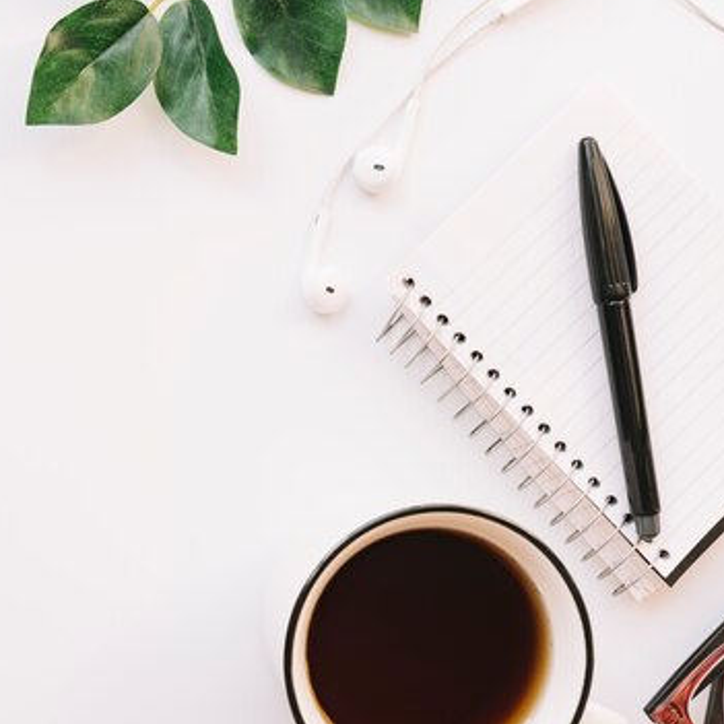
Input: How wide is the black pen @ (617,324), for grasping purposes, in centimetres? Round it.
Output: 1 cm
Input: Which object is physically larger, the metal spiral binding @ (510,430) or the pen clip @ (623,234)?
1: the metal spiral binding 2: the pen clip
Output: 1
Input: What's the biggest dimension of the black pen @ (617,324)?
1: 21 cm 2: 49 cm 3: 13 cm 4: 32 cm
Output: 3
